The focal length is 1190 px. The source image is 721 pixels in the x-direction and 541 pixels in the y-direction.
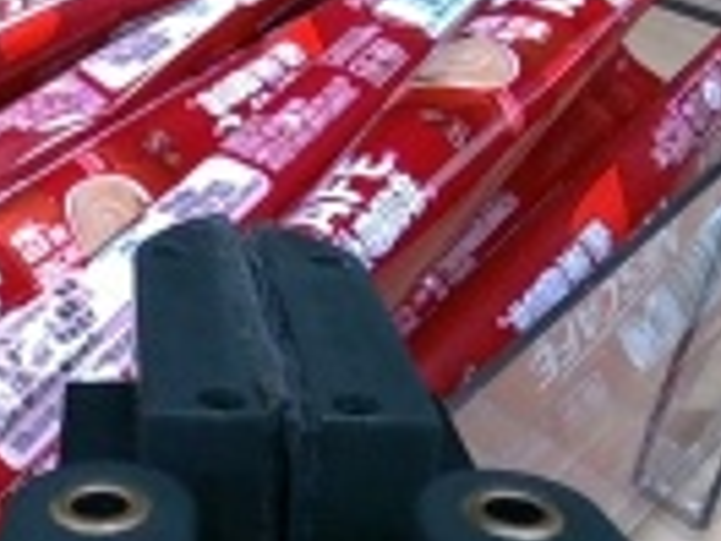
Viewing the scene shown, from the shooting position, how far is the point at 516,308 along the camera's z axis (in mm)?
161

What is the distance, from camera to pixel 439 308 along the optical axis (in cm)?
16.2

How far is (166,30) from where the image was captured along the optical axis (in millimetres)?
207

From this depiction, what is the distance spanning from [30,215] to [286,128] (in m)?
0.040

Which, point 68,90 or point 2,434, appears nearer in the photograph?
point 2,434

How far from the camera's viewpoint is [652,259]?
17.8 centimetres

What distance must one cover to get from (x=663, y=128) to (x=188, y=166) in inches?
2.79

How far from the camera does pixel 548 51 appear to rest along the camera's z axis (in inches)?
7.31

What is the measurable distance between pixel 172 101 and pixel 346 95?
26mm

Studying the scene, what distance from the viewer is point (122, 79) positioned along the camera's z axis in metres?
0.199

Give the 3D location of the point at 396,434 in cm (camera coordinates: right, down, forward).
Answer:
(0.2, 1.1, 8.2)

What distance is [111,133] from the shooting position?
17.2 cm

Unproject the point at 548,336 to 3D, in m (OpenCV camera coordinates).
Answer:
(0.023, 0.008, 0.158)

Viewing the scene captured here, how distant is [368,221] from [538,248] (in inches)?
1.03

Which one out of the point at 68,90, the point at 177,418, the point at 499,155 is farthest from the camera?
the point at 68,90

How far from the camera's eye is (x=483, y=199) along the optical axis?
17.1cm

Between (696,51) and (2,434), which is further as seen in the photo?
(696,51)

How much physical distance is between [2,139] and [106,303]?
2.29 inches

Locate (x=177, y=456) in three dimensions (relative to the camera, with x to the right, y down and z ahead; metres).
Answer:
(-0.013, 0.013, 0.080)

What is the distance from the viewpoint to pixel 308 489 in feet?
0.265

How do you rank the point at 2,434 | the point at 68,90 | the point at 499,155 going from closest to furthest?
the point at 2,434 < the point at 499,155 < the point at 68,90

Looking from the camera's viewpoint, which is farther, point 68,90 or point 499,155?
point 68,90

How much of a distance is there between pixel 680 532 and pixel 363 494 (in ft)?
0.605
